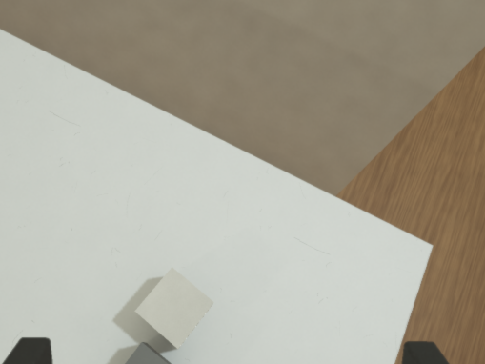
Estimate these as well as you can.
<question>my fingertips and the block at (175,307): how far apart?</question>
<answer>10.8in.</answer>
